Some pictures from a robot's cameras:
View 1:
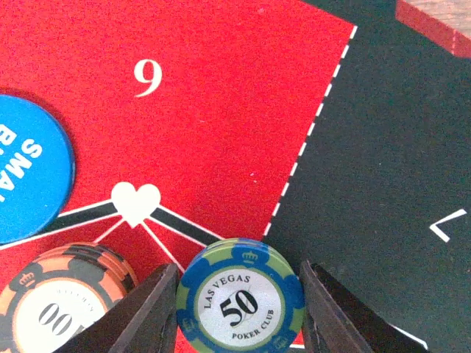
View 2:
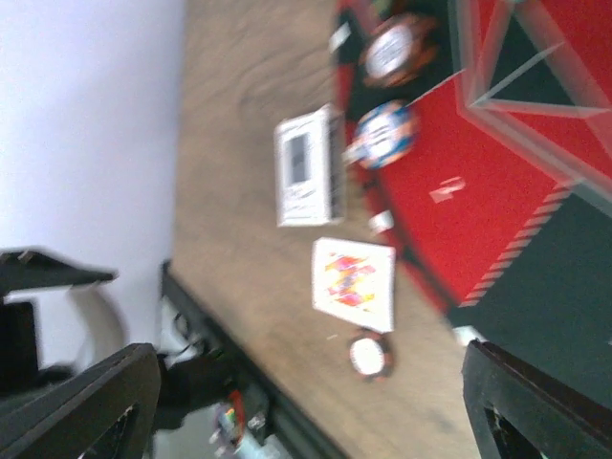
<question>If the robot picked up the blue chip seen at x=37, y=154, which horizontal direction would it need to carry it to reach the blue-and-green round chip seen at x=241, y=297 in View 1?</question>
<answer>right</answer>
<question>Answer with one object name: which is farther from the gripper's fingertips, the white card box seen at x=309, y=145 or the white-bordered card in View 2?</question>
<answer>the white card box</answer>
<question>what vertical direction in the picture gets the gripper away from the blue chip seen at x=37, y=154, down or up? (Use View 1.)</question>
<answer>down</answer>
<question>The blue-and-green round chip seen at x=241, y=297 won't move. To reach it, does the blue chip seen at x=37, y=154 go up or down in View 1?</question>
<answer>down</answer>
